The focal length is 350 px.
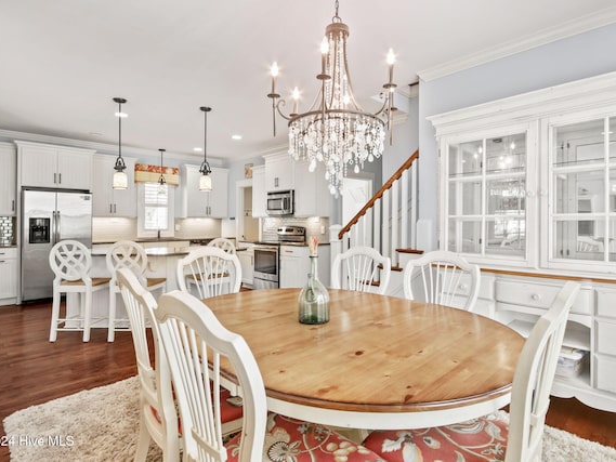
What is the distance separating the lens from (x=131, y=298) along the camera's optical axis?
127 cm

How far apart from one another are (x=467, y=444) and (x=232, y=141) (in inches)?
223

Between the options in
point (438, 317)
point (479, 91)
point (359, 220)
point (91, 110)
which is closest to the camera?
point (438, 317)

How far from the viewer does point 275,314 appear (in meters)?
1.71

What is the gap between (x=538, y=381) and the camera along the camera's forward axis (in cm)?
98

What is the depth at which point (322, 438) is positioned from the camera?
1121 millimetres

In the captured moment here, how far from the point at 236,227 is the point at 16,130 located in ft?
12.5

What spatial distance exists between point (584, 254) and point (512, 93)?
132 centimetres

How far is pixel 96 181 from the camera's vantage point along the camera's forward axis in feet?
20.2

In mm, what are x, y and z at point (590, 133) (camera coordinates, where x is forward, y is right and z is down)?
(2260, 1869, -643)

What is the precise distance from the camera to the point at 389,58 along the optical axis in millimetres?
1769

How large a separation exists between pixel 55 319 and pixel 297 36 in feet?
11.5

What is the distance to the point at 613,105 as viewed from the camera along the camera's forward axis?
2131 millimetres

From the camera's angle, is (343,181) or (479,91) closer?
(479,91)

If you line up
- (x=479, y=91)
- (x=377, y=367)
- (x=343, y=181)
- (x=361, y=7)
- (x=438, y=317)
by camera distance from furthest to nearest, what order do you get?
1. (x=343, y=181)
2. (x=479, y=91)
3. (x=361, y=7)
4. (x=438, y=317)
5. (x=377, y=367)

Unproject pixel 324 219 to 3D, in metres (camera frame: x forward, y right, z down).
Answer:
(5.86, 0.28, -0.20)

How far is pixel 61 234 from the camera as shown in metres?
5.51

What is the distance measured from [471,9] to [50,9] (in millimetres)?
2717

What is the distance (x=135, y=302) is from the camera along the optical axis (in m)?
1.26

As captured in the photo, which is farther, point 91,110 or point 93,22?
point 91,110

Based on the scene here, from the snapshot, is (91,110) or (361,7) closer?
(361,7)

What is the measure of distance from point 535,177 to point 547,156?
0.16 m

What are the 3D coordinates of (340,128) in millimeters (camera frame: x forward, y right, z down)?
(2004, 187, -585)
